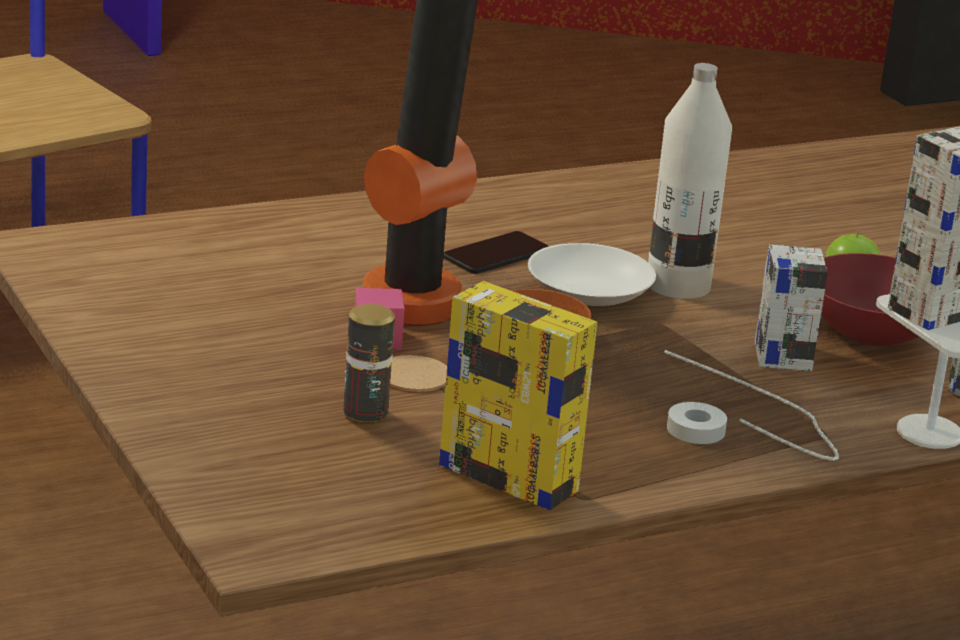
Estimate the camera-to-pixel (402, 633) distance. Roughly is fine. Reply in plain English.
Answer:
Pixel (402, 633) sits about 3.6 m away.
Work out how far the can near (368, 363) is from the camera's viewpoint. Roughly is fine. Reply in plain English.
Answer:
That's 2.7 m.
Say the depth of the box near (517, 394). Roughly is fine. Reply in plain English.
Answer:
2.5 m from the camera.
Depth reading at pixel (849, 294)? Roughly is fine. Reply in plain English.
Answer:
Somewhere near 3.1 m.
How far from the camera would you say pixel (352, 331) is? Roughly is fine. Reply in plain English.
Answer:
The depth is 2.7 m.
